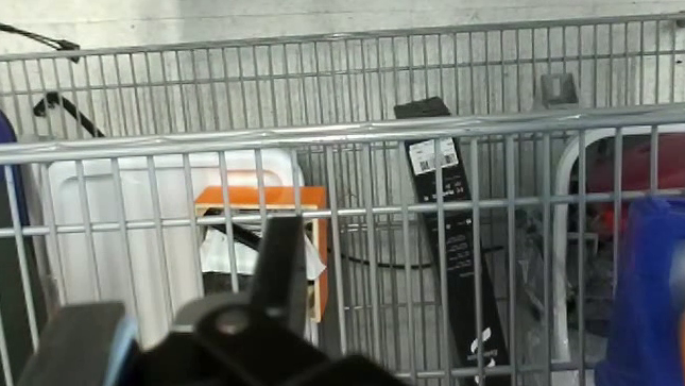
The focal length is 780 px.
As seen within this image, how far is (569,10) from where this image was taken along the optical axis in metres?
1.13

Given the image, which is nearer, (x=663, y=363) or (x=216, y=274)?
(x=663, y=363)

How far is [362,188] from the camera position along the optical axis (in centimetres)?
113.4

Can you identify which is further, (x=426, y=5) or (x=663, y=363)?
(x=426, y=5)

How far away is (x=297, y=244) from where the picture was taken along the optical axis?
0.474 feet

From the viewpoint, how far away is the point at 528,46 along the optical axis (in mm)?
1106

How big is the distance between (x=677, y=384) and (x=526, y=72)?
818 mm

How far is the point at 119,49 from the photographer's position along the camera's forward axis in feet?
3.77

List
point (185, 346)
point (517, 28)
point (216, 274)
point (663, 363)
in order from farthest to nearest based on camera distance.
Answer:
point (517, 28), point (216, 274), point (663, 363), point (185, 346)

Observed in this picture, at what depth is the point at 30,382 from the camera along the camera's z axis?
103 mm

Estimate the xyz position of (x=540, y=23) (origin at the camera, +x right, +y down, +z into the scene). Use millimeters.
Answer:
(280, -240, 1085)

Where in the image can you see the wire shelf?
(125, 148)

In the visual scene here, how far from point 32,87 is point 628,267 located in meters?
1.04

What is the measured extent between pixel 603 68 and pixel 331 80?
1.289 ft

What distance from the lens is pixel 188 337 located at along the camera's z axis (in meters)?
0.12

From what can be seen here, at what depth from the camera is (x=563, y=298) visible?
0.92 metres

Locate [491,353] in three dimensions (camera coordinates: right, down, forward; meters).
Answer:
(0.186, 0.200, 0.973)

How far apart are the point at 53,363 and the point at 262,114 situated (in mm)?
1056
